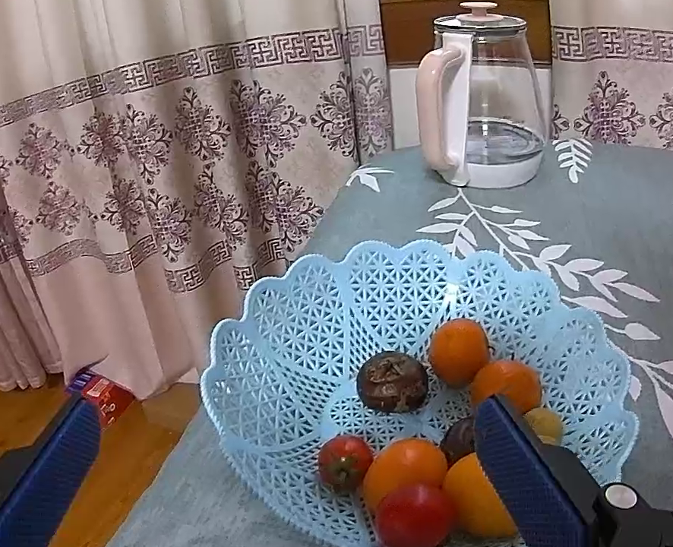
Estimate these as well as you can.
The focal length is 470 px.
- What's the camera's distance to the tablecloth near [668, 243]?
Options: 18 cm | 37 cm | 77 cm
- 37 cm
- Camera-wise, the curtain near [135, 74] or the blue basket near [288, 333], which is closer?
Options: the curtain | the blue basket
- the blue basket
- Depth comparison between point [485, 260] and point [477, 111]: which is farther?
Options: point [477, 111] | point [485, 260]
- point [477, 111]
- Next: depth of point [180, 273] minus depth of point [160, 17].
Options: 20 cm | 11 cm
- 20 cm
